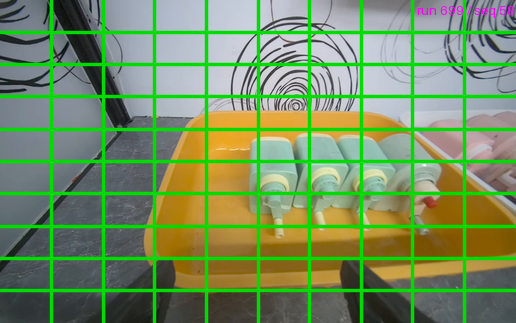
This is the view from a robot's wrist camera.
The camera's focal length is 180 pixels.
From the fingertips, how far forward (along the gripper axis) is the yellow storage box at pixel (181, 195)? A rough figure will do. 5 inches
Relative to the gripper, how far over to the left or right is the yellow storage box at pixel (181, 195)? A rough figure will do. Left: 4 inches
